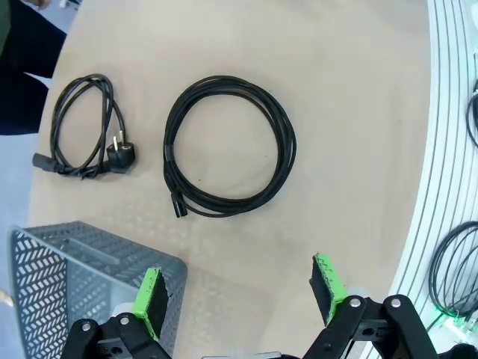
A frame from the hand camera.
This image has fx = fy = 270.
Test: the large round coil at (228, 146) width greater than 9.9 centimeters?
yes
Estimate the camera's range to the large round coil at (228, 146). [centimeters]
33 centimeters
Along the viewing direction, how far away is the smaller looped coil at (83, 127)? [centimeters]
35 centimeters
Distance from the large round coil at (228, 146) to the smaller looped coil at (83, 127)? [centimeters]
23 centimeters
